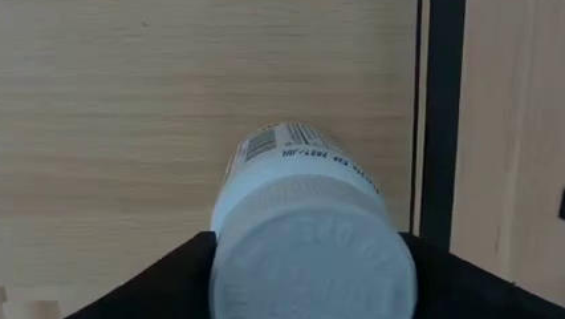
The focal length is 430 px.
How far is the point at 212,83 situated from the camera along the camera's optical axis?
17.1cm

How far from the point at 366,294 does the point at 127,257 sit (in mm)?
125

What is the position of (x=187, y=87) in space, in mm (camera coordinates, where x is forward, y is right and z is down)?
(171, -38, -28)

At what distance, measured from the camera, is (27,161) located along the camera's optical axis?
0.171 meters

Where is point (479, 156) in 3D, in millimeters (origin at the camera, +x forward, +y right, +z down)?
(339, 154, -2)

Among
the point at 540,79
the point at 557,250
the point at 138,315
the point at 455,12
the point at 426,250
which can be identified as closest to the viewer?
the point at 138,315

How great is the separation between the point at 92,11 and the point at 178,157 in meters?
0.064

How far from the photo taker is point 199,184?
17.8 centimetres

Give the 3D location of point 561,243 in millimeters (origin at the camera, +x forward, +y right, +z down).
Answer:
(357, 232, 70)

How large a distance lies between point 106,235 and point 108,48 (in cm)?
7.7

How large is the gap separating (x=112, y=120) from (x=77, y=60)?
2.6cm

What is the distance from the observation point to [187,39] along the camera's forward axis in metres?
0.168

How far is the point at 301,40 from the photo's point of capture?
0.171 m

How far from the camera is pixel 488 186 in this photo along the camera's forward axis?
34.4 centimetres

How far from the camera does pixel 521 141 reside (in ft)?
1.113

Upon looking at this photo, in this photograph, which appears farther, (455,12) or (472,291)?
(455,12)

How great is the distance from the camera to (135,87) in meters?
0.170

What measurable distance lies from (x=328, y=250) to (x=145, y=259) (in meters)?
0.119

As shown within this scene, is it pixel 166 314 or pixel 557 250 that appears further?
pixel 557 250

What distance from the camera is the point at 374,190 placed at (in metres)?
0.114

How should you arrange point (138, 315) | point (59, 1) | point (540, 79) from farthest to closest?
point (540, 79) > point (59, 1) > point (138, 315)

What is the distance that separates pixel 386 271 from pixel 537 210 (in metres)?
0.322

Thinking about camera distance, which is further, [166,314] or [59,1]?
[59,1]
